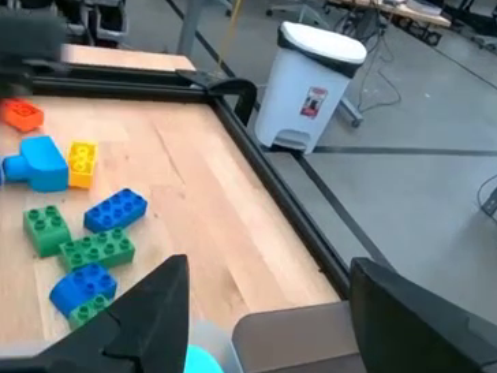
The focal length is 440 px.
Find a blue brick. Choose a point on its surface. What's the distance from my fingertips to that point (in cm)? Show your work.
Where the fingertips would meet: at (273, 274), depth ≈ 10.9 cm
Blue brick: at (122, 208), depth ≈ 46.7 cm
Forward = object depth − fingertip depth = 46.7 − 10.9 = 35.8 cm
Right of the fingertips ≈ -12.6 cm
Down from the fingertips ≈ -0.9 cm
Straight-line distance = √(forward² + right² + down²) = √(35.8² + (-12.6)² + (-0.9)²) = 38.0 cm
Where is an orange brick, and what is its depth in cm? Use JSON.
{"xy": [21, 114], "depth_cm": 54.5}
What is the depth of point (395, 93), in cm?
367.0
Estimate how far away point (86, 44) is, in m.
2.16
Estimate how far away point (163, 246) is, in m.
0.47
